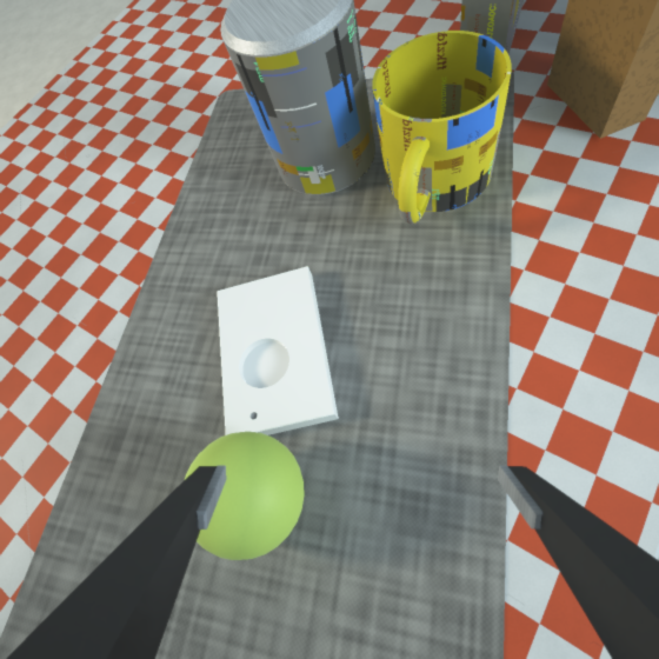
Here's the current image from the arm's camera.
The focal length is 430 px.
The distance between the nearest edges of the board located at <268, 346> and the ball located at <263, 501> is 9mm.
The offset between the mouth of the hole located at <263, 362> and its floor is 6mm.
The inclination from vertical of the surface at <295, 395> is 90°.
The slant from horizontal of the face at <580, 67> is 90°.
